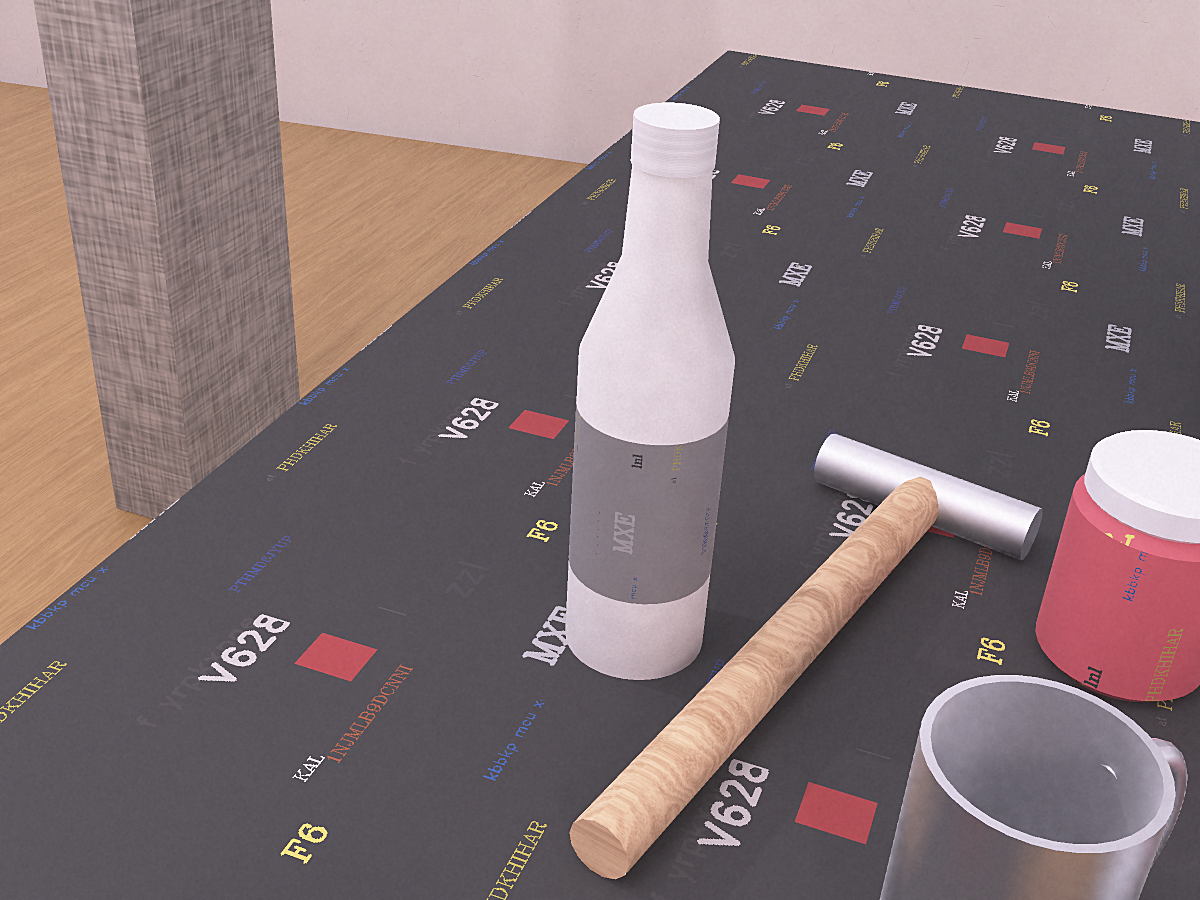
The depth at the mug at column 1035, row 788 is 42.2 centimeters.
The camera is separated from point column 1093, row 474 by 54.4 centimeters.
The camera sees the hammer at column 794, row 638 at a depth of 55.5 centimeters.
Comparing how far point column 165, row 735 and point column 1147, row 849 are from the camera, the farther is point column 165, row 735.
